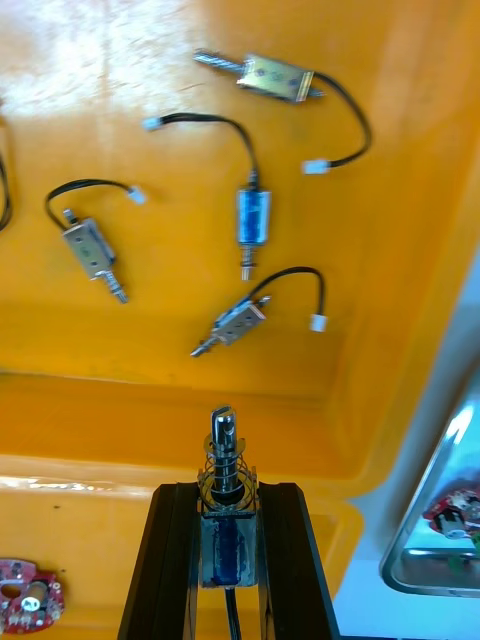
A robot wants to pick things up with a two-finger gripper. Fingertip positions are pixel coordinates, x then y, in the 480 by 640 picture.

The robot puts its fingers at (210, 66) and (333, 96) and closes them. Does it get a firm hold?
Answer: Yes

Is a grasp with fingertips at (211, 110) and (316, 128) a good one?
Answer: No

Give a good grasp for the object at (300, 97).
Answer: [[263, 120], [284, 38]]

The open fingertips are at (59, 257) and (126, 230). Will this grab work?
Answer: Yes

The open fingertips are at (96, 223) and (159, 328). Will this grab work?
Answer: No

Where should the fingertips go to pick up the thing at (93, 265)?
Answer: [[73, 270], [129, 244]]

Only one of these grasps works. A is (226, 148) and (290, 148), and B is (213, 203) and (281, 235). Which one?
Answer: B

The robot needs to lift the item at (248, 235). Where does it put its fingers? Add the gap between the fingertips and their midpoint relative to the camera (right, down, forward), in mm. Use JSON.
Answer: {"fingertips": [[217, 222], [282, 228]], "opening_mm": 37, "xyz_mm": [11, -47, 218]}

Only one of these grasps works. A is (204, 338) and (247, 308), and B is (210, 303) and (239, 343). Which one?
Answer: B

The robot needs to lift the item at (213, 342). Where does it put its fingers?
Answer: [[207, 302], [246, 343]]

